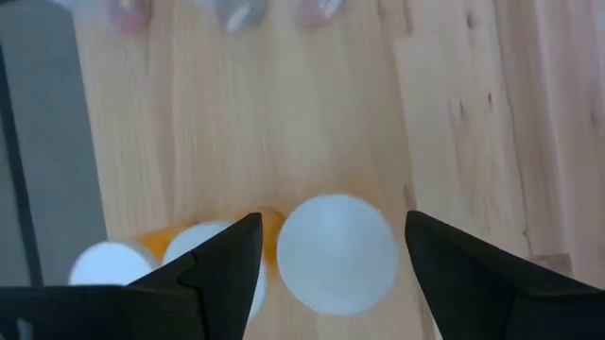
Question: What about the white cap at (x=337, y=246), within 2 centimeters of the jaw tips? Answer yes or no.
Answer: Yes.

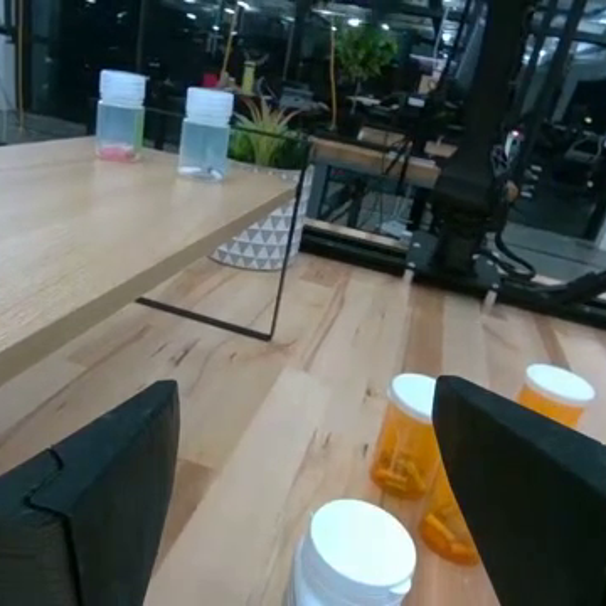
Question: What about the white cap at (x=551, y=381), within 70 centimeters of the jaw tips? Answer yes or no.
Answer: Yes.

